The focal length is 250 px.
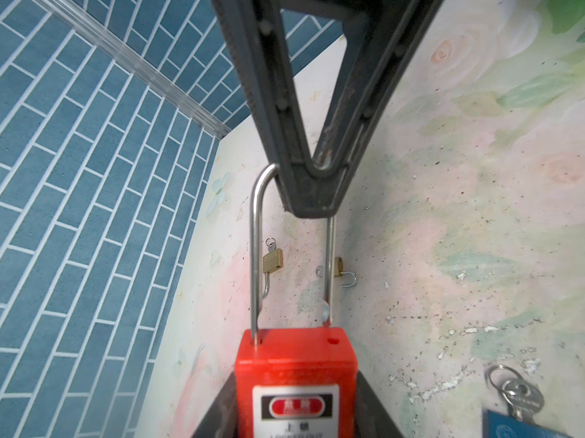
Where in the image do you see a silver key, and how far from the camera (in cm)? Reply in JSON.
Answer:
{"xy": [519, 394], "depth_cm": 14.9}

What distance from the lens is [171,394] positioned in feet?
1.401

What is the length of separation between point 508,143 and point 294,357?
10.14 inches

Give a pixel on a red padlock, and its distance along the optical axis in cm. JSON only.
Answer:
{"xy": [295, 364], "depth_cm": 7.4}

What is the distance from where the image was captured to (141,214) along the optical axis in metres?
0.606

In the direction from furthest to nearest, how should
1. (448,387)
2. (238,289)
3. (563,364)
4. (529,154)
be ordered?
(238,289) > (529,154) > (448,387) > (563,364)

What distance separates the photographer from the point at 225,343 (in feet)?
1.239

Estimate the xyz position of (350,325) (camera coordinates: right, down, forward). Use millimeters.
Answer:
(60, 104, 247)

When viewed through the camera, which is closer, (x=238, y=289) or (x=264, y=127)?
(x=264, y=127)

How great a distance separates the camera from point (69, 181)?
522 millimetres

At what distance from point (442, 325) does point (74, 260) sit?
636 millimetres

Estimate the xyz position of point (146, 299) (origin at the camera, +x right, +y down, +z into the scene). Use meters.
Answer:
(-0.343, 0.177, 0.568)

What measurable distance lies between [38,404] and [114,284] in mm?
216

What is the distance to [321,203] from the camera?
81mm

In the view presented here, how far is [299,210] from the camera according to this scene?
0.262 feet

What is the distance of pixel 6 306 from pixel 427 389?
2.100 ft

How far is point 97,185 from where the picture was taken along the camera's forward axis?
55.4cm

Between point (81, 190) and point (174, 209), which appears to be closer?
point (81, 190)

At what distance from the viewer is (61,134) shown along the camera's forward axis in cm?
53.3
